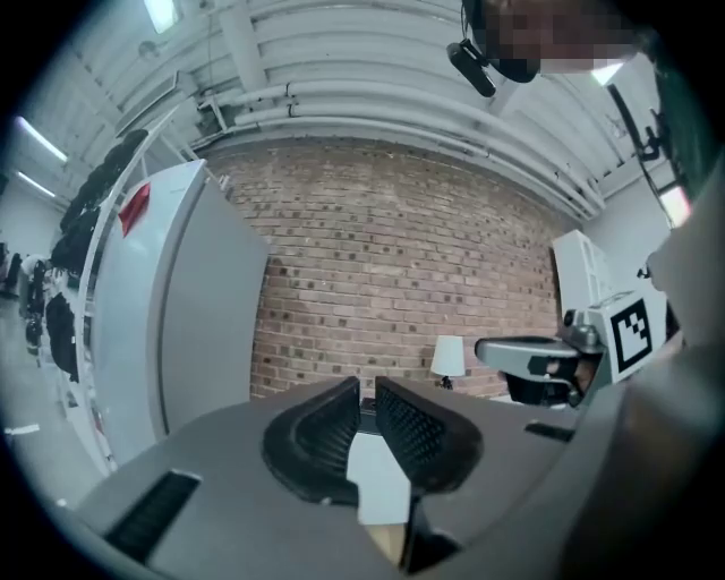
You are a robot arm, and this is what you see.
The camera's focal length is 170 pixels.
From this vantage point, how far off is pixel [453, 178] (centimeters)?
105.9 centimeters
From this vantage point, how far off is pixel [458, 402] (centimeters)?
6.2 centimeters
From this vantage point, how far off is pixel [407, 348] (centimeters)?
83.4 centimeters
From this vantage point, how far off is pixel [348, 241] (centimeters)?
91.4 centimeters
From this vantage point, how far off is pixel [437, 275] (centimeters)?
91.2 centimeters
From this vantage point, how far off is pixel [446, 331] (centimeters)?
86.2 centimeters
